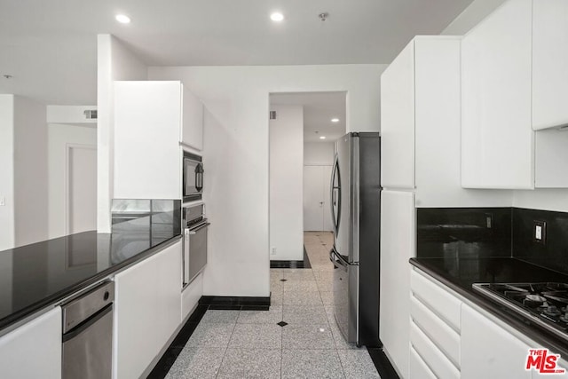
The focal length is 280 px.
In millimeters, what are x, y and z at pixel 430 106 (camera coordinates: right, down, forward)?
(875, -492, 1657)

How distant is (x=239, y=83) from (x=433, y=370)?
9.95 feet

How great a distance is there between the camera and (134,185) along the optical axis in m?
2.44

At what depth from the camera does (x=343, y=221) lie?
2.48 m

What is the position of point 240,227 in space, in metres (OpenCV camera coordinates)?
(-0.50, 0.44, 3.18)

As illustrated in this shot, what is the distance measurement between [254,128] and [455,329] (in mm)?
2577

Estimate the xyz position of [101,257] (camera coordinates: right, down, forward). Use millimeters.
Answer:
(-1046, 392, 1596)

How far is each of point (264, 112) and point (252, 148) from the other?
0.43 m

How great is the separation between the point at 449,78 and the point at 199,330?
2849mm

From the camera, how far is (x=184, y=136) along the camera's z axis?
2459mm

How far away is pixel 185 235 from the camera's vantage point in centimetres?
247

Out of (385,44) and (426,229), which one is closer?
(426,229)

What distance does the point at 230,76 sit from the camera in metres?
3.17

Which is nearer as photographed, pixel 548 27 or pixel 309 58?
pixel 548 27

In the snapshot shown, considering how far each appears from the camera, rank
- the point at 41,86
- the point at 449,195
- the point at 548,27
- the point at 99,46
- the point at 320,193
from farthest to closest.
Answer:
the point at 320,193 → the point at 41,86 → the point at 99,46 → the point at 449,195 → the point at 548,27

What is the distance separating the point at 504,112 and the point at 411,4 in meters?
1.27

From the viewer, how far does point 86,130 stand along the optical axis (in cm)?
564

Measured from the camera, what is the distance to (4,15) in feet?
7.26

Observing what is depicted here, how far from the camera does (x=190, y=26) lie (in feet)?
7.73

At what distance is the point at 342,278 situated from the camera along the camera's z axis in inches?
99.6

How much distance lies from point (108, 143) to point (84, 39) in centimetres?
107

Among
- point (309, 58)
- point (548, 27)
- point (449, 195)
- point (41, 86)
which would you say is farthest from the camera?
point (41, 86)
